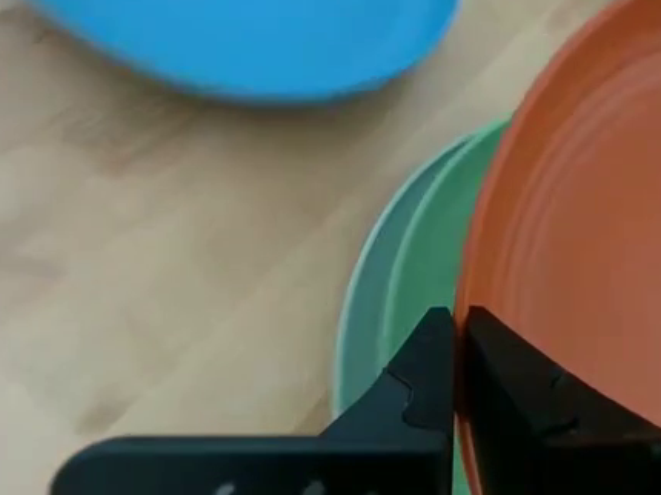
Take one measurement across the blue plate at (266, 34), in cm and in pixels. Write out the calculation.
Physical size ~ 14.0 cm
Edge pixels: (79, 35), (441, 35)
Size in the image = 441 - 79 = 362 px
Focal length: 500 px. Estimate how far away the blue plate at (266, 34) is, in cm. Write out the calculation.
Distance = focal length * physical size / size in the image = 500 * 14.0 / 362 = 19.3 cm
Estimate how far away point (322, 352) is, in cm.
18.4
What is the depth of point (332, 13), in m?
0.232
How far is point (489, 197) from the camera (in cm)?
10.6
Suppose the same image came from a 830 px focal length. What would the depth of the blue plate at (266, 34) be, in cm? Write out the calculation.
Distance = focal length * physical size / size in the image = 830 * 14.0 / 362 = 32.1 cm
